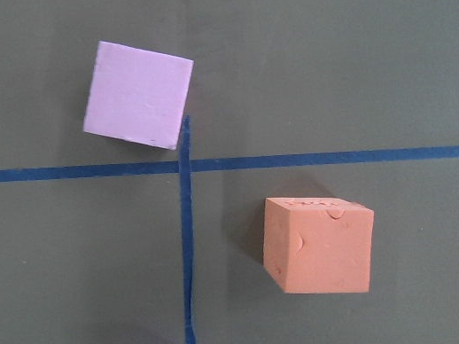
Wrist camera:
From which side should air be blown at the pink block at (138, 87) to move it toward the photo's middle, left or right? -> left
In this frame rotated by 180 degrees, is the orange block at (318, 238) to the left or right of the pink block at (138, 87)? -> left
